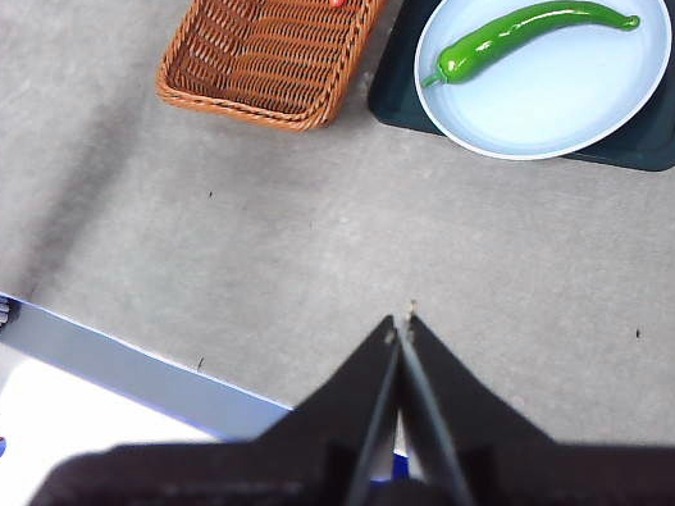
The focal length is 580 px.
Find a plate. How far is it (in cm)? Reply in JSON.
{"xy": [583, 105], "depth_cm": 45.2}
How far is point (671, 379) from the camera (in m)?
0.38
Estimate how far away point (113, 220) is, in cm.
57.6
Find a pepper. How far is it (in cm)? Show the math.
Location: (525, 35)
Opposite edges: (435, 62), (610, 8)
Apparent size = sqrt((610 - 435)**2 + (62 - 8)**2) = 183 px
Real size ~ 14.2 cm
Distance = focal length * real size / apparent size = 580 * 14.2 / 183 = 45.0 cm
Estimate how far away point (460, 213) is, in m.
0.46
